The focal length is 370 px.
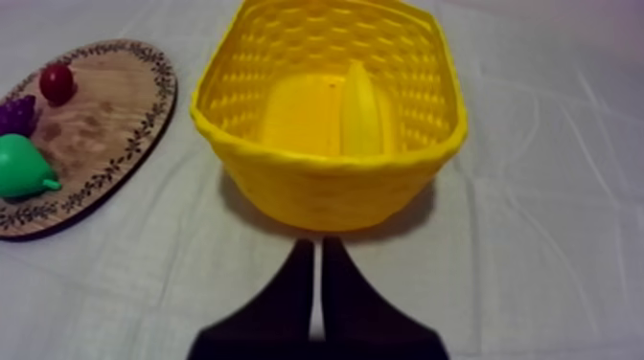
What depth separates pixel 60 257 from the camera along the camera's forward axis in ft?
0.832

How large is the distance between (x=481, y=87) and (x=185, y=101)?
34.4cm

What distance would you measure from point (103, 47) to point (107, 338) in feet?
1.269

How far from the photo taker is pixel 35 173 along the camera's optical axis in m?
0.269

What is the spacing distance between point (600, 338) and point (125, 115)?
513 millimetres

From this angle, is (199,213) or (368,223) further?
(199,213)

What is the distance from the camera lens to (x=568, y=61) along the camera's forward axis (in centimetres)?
49.4

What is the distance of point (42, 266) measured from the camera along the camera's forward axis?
0.805ft

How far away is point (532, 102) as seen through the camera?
41.5 centimetres

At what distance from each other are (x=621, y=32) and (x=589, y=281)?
55.4 centimetres

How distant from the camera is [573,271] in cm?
28.1

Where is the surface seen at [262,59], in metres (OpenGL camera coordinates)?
(-0.070, 0.120, -0.350)

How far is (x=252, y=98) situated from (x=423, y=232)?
18.9 centimetres

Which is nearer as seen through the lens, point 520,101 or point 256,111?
point 256,111

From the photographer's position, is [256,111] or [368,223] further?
[256,111]

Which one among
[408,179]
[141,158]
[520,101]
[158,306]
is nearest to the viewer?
[408,179]

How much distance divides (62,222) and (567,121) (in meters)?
0.565

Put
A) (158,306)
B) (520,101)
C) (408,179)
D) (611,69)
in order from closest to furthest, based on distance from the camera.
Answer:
(408,179), (158,306), (520,101), (611,69)

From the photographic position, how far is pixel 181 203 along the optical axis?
297 mm

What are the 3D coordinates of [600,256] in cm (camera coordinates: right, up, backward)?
(26.2, -7.3, -29.1)

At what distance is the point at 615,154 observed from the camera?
377 millimetres

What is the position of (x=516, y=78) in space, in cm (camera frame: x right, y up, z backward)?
(24.3, 13.6, -44.0)

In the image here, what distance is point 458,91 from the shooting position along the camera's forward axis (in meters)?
0.248
